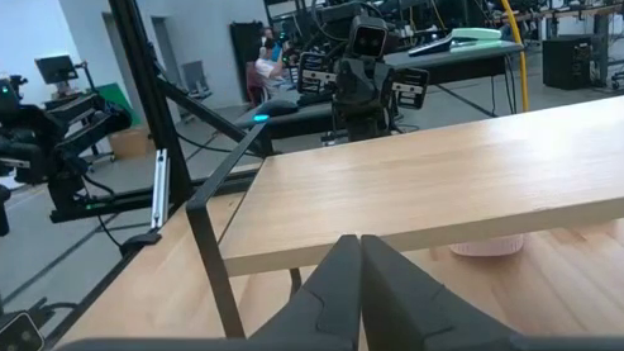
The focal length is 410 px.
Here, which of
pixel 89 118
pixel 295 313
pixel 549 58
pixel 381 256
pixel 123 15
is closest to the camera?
pixel 295 313

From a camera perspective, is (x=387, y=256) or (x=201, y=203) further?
(x=201, y=203)

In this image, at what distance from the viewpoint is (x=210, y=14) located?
3.925m

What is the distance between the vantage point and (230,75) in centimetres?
406.9

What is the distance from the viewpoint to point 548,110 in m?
0.367

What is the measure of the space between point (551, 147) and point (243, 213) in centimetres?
21.6

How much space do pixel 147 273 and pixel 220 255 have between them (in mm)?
388

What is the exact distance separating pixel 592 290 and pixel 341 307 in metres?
0.372

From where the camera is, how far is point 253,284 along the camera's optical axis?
46.7 cm

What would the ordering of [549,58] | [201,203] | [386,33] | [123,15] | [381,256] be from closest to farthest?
[381,256]
[201,203]
[386,33]
[123,15]
[549,58]

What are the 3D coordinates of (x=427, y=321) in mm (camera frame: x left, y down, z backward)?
(-18, 22, -62)

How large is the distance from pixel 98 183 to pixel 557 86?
14.424ft

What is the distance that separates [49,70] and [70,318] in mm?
3805

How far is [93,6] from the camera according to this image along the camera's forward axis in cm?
390.9

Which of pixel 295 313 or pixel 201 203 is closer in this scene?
pixel 295 313

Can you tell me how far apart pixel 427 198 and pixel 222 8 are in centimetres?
409.7

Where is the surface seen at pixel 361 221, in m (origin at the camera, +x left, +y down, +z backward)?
(-0.028, 0.026, -0.231)

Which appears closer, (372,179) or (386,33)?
(372,179)

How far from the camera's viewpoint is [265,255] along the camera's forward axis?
217 millimetres

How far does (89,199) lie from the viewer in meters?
0.860

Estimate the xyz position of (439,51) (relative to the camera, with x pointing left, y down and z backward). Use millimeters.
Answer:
(-335, -324, -1064)

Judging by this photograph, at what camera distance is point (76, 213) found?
0.838 meters

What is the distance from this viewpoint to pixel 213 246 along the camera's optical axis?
8.46 inches
